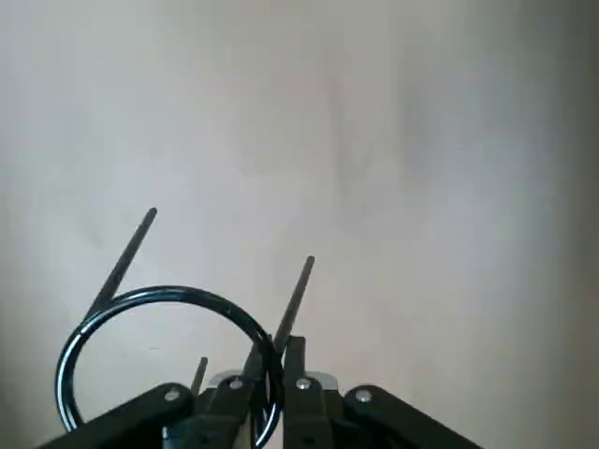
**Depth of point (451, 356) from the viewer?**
approx. 367 millimeters

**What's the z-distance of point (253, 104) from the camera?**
approx. 306 millimeters

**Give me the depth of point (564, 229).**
approx. 332 millimeters

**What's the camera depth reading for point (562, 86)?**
approx. 300 millimeters

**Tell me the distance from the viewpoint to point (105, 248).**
approx. 339 millimeters

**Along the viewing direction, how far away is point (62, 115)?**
approx. 308 millimeters

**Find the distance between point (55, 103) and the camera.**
approx. 306 millimeters

